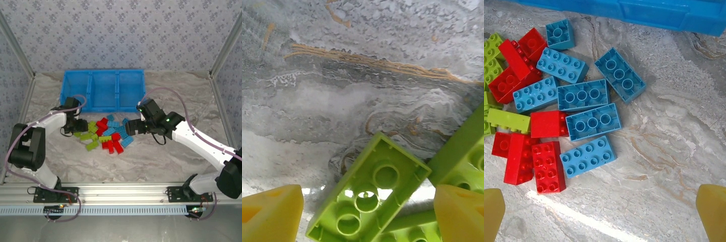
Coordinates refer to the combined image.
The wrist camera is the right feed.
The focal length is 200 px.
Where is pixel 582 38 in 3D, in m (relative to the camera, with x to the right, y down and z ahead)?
(-0.032, -0.116, 0.275)

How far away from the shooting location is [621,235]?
9.37 inches

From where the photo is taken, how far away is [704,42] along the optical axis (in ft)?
0.795

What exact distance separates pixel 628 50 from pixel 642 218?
8.34 inches

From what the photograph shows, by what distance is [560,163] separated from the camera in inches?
10.08

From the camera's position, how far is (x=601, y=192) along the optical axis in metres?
0.248

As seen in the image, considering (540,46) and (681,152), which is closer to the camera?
(681,152)

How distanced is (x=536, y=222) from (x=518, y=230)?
31mm

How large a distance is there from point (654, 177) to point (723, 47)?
176mm

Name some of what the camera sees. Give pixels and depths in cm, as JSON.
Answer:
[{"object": "light blue brick", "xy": [587, 156], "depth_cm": 23.7}, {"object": "red brick", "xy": [548, 167], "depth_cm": 24.6}]

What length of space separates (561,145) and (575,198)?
0.231 ft

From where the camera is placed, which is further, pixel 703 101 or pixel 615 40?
pixel 615 40

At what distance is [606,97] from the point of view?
233 millimetres

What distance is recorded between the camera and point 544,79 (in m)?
0.257

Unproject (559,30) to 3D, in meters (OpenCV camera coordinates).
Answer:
(-0.060, -0.121, 0.258)

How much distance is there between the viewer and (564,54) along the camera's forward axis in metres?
0.276

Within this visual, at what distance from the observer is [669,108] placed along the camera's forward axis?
0.243 meters
